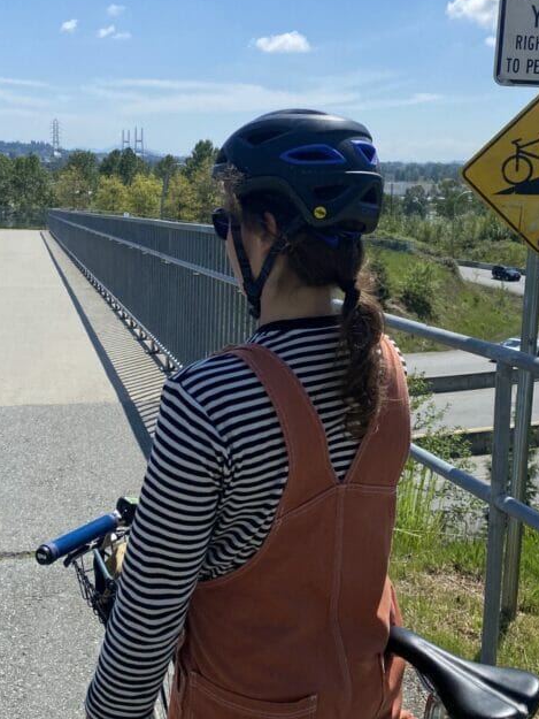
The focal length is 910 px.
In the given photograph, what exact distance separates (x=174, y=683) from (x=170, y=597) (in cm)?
25

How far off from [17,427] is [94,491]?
1.68 m

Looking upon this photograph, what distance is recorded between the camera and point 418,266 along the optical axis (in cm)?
7675

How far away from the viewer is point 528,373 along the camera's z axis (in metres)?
3.16

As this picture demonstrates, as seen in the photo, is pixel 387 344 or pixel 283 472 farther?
pixel 387 344

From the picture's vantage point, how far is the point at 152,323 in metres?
9.94

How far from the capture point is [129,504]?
6.68 ft

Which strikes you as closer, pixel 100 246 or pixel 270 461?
pixel 270 461

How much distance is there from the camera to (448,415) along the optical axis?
132ft

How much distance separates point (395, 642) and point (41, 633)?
2479 millimetres

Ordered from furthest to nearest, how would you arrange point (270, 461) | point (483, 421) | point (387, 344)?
point (483, 421)
point (387, 344)
point (270, 461)

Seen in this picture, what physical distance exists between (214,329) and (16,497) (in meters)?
2.20

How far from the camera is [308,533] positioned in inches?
58.4

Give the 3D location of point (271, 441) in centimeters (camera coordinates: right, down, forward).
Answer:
(0, 12, 141)

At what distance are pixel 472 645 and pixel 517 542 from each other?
47 cm

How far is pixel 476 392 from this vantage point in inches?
1858

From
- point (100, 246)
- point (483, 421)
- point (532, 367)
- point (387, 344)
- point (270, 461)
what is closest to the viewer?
point (270, 461)

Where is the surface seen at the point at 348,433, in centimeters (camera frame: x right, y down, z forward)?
(13, 12, 150)

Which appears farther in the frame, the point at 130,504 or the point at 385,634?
the point at 130,504

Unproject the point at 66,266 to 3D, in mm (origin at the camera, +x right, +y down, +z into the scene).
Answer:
(-5269, -2416, 23391)

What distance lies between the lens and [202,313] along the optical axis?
24.2 feet

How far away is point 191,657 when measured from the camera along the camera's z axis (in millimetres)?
1579

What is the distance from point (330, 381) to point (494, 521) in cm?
196
